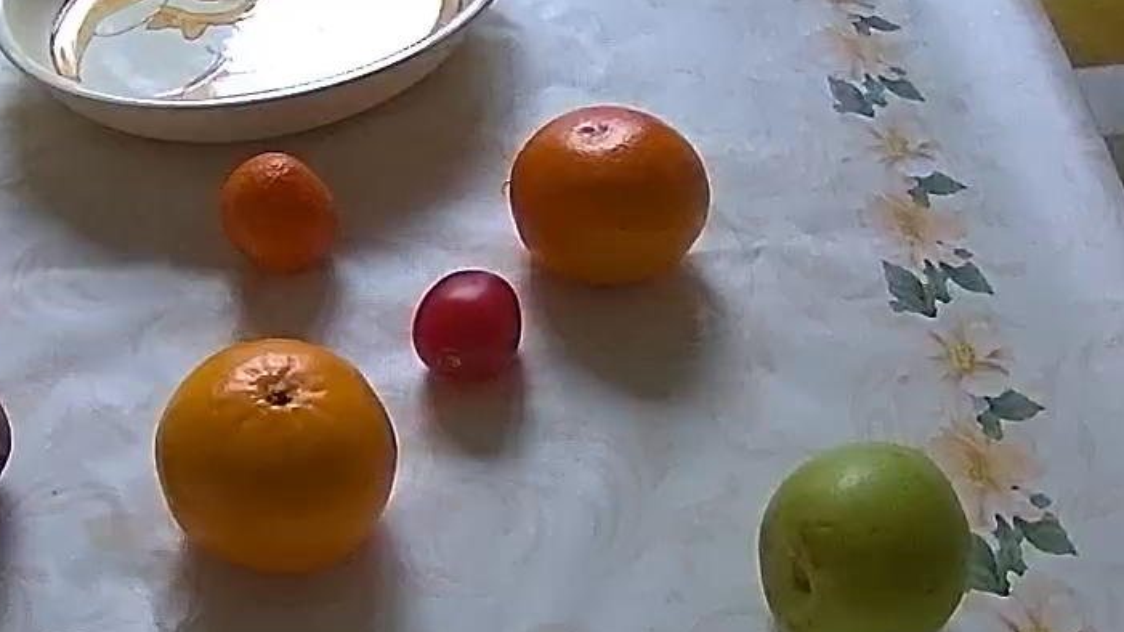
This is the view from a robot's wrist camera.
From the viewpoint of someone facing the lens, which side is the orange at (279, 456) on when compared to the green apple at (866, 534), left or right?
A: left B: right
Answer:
B
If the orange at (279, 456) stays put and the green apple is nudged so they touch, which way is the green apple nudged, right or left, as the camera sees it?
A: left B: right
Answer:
A
